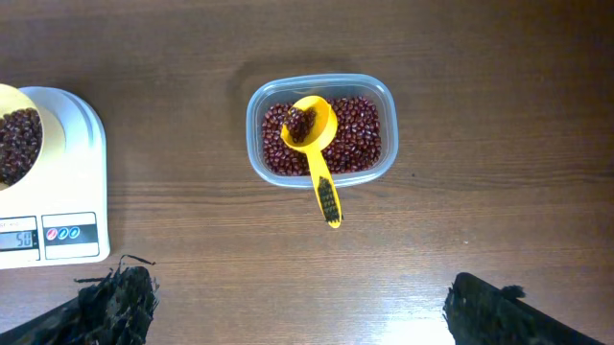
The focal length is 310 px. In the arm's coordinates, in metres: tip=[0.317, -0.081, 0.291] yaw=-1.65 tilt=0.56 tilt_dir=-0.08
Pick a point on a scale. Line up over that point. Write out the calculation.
Scale: at (54, 231)
Going straight down, the gripper lands at: (306, 231)
Offset right in the image ≈ -0.310 m
Offset up in the image ≈ -0.002 m
Image right, in the arm's axes = (cos(yaw), sin(yaw)) = (cos(-1.65), sin(-1.65)) = (-0.079, -0.997)
Image up, in the arm's axes = (-sin(yaw), cos(yaw)) = (0.997, -0.079)
Move = offset right × image right + offset up × image up = -0.310 × (-0.079, -0.997) + (-0.002) × (0.997, -0.079) = (0.022, 0.309) m
New position = tip + move = (0.317, -0.081) + (0.022, 0.309) = (0.339, 0.228) m
Distance to move = √(0.022² + 0.309²) = 0.310 m
Lined up already (within 0.02 m)? 0.310 ≥ 0.02, so no
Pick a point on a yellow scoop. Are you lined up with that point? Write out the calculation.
Yellow scoop: at (320, 135)
Going straight down, the gripper lands at: (306, 231)
Offset right in the image ≈ 0.015 m
Offset up in the image ≈ 0.104 m
Image right, in the arm's axes = (cos(yaw), sin(yaw)) = (cos(-1.65), sin(-1.65)) = (-0.079, -0.997)
Image up, in the arm's axes = (-sin(yaw), cos(yaw)) = (0.997, -0.079)
Move = offset right × image right + offset up × image up = 0.015 × (-0.079, -0.997) + 0.104 × (0.997, -0.079) = (0.103, -0.023) m
New position = tip + move = (0.317, -0.081) + (0.103, -0.023) = (0.420, -0.104) m
Distance to move = √(0.103² + (-0.023)²) = 0.106 m
Lined up (within 0.02 m)? 0.106 ≥ 0.02, so no
